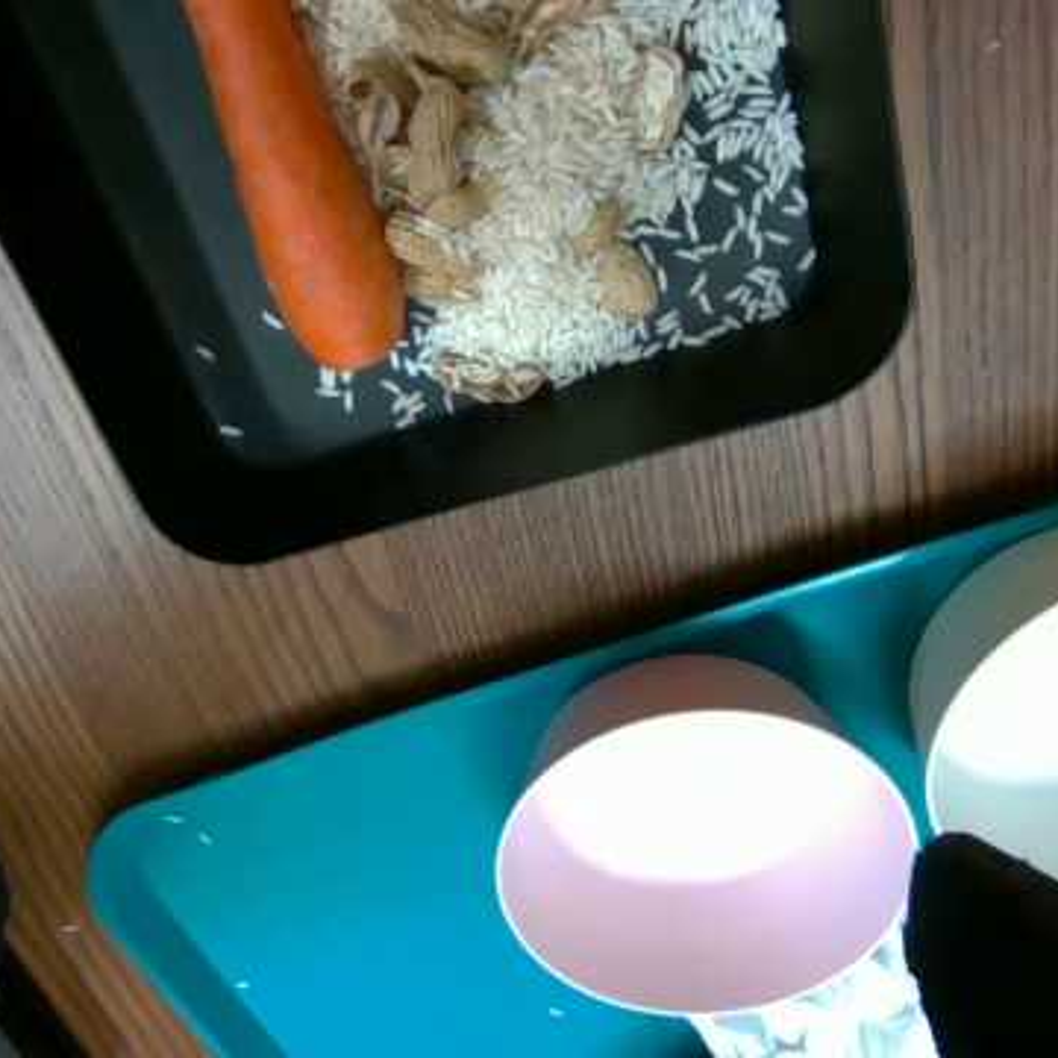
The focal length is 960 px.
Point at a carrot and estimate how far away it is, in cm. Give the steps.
Position in the image: (315, 221)
Endpoints: (243, 195), (351, 157)
Size in pixels = sqrt((351 - 243)**2 + (195 - 157)**2) = 114 px
Physical size ~ 2.6 cm
Distance = focal length * physical size / size in pixels = 960 * 2.6 / 114 = 21.9 cm
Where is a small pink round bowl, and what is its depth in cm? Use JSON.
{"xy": [706, 850], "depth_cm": 32.4}
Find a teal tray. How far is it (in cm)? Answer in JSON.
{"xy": [289, 880], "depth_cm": 34.9}
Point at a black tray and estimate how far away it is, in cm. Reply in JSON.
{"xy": [86, 157], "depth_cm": 23.4}
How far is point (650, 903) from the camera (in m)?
0.322
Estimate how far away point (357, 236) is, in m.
0.220
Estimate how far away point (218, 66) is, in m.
0.207
